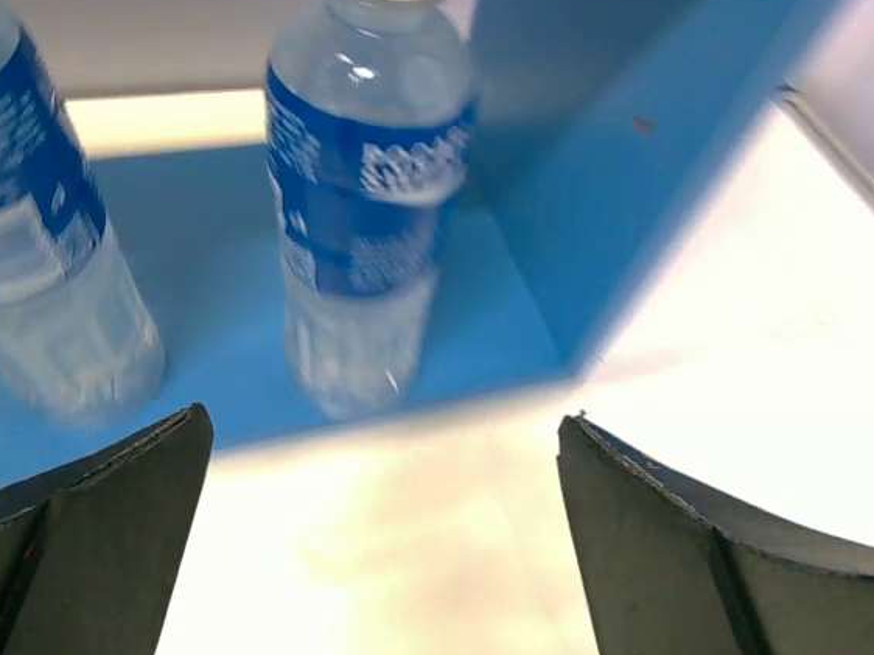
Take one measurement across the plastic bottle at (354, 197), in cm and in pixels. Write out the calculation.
Physical span ≈ 5.1 cm
Edge pixels: (276, 197), (451, 197)
Span in pixels = 451 − 276 = 175 px
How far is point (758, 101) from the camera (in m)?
0.179
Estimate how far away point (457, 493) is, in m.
0.279
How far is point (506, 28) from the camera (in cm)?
31.2
